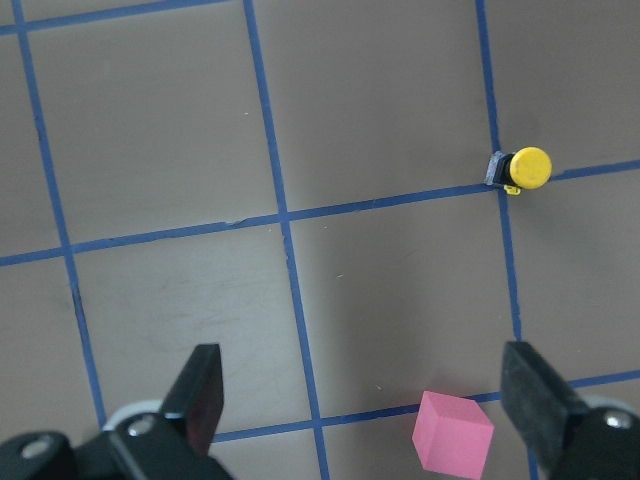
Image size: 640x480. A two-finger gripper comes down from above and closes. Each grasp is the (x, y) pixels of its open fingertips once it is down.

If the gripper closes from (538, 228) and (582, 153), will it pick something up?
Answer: No

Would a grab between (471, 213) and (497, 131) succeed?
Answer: No

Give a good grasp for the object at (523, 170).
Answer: [[518, 138], [522, 199]]

